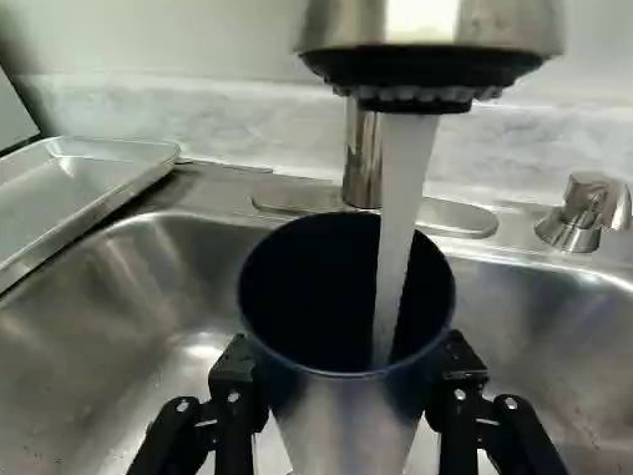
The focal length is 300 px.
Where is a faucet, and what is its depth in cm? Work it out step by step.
Position in the image: (597, 201)
Edges: (565, 251), (615, 178)
Apparent span = sqrt((615 - 565)**2 + (251 - 178)**2) = 88 px
Physical span ~ 7.1 cm
Distance = focal length * physical span / apparent span = 300 * 7.1 / 88 = 24.2 cm
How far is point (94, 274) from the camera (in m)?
0.294
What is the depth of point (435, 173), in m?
0.357
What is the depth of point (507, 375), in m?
0.329
